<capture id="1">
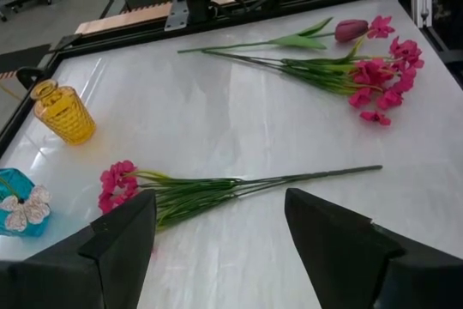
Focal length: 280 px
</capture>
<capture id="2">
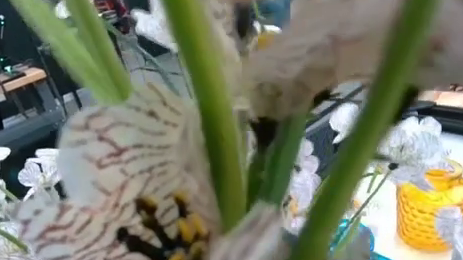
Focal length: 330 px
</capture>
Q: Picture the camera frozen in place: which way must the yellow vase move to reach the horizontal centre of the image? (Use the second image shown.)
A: Left.
